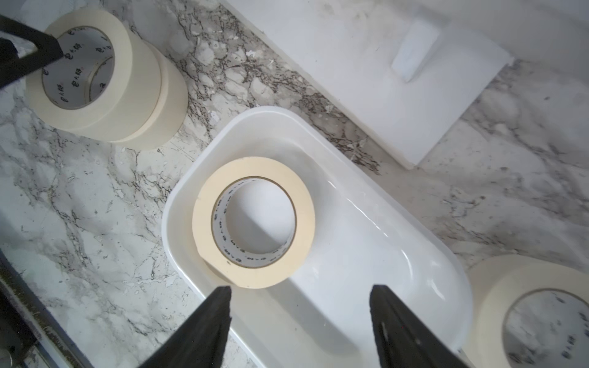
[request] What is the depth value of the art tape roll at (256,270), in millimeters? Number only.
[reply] 178
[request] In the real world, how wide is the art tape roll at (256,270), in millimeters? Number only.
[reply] 108
